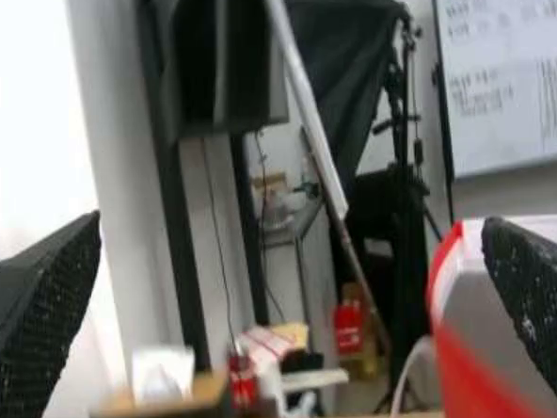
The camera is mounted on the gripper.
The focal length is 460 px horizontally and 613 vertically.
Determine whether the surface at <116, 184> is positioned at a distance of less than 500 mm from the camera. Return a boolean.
False
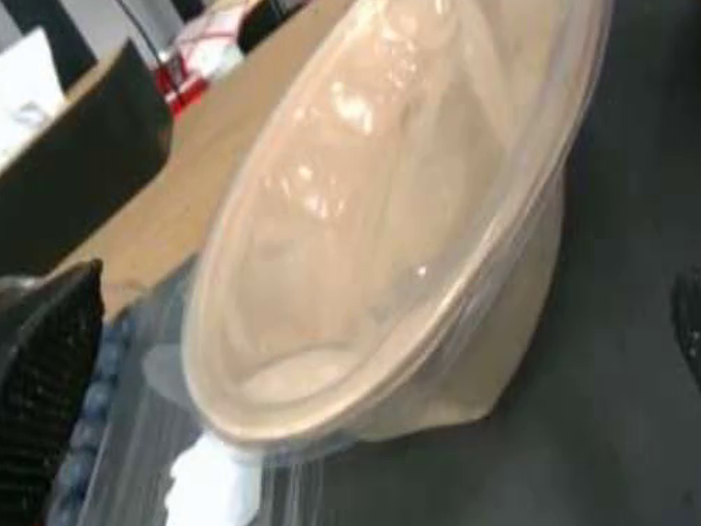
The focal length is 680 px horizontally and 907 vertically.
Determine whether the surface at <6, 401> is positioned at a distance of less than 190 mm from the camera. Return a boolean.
True
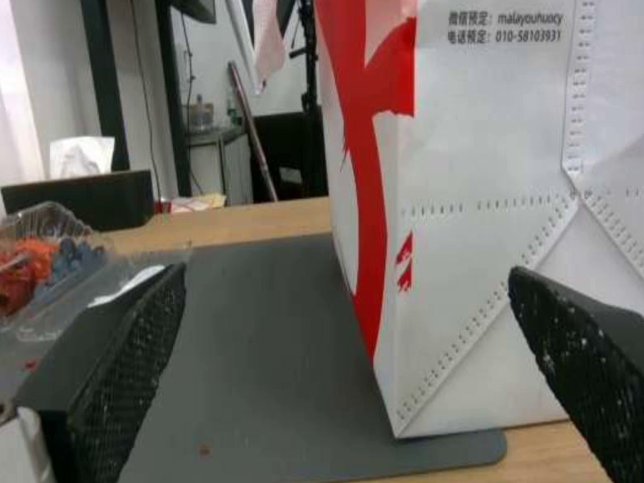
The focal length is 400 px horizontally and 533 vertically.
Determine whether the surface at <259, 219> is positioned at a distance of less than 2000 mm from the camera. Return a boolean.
True
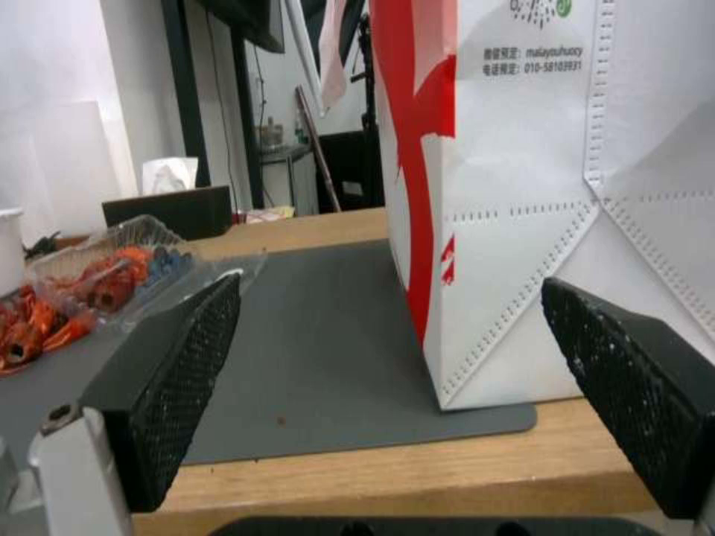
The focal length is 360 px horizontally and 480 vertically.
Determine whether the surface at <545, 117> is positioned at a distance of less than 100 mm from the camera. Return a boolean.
False
